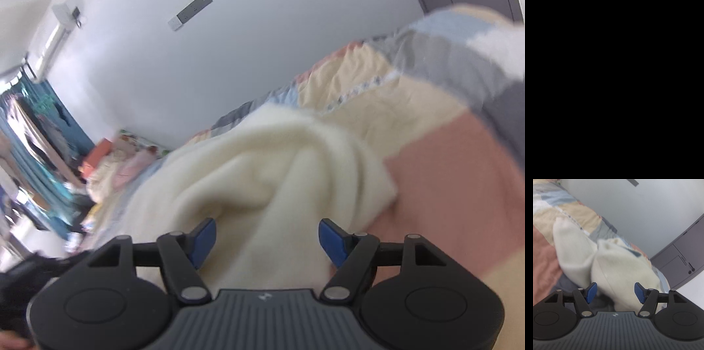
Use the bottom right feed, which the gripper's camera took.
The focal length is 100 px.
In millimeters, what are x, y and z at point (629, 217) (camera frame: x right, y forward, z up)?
(184, 1508, 783)

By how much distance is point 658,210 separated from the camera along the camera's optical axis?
1399 millimetres

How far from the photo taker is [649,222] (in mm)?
1548

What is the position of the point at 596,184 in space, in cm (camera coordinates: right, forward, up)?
(-34.2, 114.3, 124.8)

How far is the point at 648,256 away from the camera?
6.602 feet

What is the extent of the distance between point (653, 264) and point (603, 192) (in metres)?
1.604

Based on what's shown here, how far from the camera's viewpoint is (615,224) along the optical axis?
1583mm

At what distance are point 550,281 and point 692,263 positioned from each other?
5.345 ft

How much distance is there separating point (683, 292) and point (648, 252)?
42.95 inches

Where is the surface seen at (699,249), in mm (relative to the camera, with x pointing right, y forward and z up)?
(1294, 1166, 222)

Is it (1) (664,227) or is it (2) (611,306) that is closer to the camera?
(2) (611,306)

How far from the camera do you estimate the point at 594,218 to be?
0.569 metres

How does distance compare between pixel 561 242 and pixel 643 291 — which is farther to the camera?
pixel 561 242

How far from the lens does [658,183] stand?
1.089m

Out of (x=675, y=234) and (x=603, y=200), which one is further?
(x=675, y=234)

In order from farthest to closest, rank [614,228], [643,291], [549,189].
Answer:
[614,228] > [549,189] > [643,291]

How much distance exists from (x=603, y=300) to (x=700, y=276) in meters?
1.365

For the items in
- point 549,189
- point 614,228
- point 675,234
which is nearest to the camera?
point 549,189

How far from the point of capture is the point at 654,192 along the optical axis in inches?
47.30

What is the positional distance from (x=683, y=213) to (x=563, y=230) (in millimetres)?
1950

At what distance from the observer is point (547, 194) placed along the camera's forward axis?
1.116 feet

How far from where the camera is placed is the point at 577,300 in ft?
0.250

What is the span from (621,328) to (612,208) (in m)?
1.662
